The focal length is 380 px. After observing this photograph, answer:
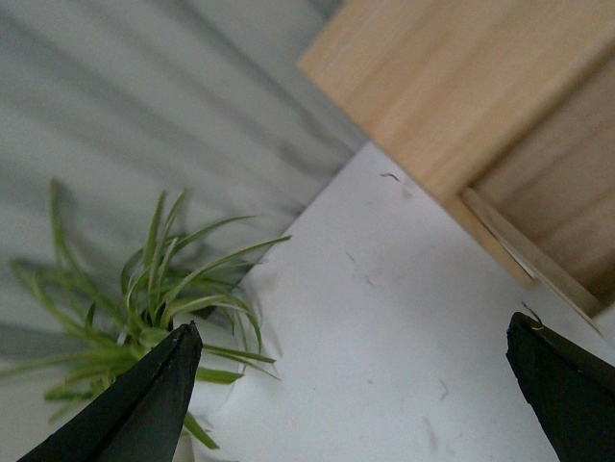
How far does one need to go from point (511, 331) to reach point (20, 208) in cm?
51.6

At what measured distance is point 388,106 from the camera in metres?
0.280

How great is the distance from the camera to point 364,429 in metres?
0.423

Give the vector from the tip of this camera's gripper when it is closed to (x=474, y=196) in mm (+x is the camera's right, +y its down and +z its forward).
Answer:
(96, -46, 139)

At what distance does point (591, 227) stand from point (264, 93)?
366 millimetres

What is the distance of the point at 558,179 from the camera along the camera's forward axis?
26.1 cm

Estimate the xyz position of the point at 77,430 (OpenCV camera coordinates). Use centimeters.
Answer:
(-3.9, 3.3, 6.4)

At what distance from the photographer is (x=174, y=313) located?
49.1 cm

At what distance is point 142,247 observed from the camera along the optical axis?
540 millimetres

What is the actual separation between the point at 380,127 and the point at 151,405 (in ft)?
0.808

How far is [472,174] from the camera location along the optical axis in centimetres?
22.2

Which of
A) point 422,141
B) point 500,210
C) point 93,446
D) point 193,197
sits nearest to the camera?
point 93,446

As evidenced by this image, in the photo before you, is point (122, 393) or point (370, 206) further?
point (370, 206)

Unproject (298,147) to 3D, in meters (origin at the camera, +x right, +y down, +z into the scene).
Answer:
(-0.013, -0.124, 0.539)

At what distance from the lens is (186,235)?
21.55 inches

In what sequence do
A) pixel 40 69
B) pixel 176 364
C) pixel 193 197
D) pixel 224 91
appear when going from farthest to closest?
1. pixel 193 197
2. pixel 224 91
3. pixel 40 69
4. pixel 176 364

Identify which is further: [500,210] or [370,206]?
[370,206]

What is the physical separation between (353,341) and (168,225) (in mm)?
284

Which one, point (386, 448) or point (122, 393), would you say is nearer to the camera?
point (122, 393)

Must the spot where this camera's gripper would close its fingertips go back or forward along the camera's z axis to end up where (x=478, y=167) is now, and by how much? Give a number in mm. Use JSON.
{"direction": "forward", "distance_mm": 119}

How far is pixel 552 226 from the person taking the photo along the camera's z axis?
257mm

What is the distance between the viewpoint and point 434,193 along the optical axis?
0.228 metres

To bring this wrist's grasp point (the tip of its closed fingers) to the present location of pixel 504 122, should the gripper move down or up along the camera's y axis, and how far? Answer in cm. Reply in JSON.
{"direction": "up", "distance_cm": 8.4}

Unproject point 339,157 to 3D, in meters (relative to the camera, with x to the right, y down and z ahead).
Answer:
(0.049, -0.119, 0.584)

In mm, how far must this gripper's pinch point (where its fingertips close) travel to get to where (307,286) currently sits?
458

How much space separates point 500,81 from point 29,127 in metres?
0.434

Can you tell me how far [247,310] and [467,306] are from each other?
337 mm
